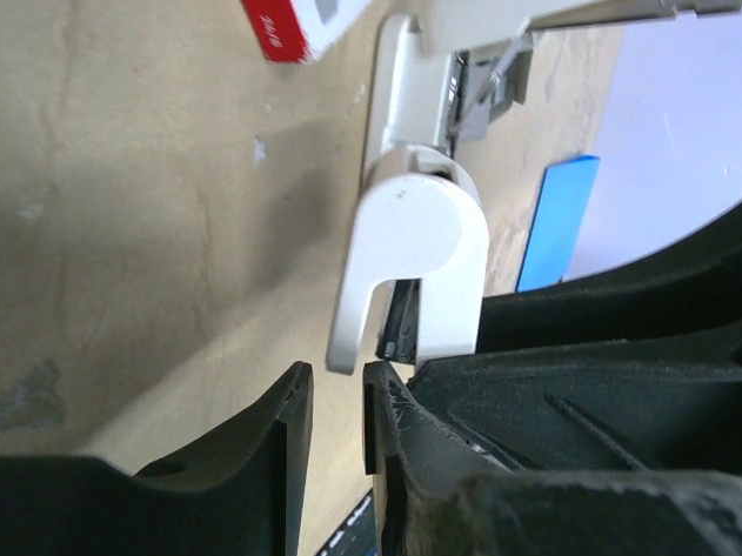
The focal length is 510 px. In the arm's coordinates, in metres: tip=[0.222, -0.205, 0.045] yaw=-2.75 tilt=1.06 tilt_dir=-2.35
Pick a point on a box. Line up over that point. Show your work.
Box: pixel (299, 26)
Spot straight below the gripper: (344, 372)
Error right in the picture ~ 0.011 m, ignoring height (the point only appears left of the landing spot because of the viewpoint)
Error up in the picture ~ 0.090 m
Picture right, in the arm's axes = (cos(yaw), sin(yaw)) = (cos(-2.75), sin(-2.75)) = (-0.924, -0.382)
Picture up, in the arm's axes = (-sin(yaw), cos(yaw)) = (0.382, -0.924)
Move = error right * picture right + error up * picture up = 0.011 * (-0.924, -0.382) + 0.090 * (0.382, -0.924) = (0.024, -0.087) m
Goal = tip + move = (0.222, -0.205) + (0.024, -0.087) = (0.246, -0.292) m
Length of the move = sqrt(0.024**2 + (-0.087)**2) = 0.090 m
Lined up already (within 0.02 m)? 0.090 >= 0.02, so no
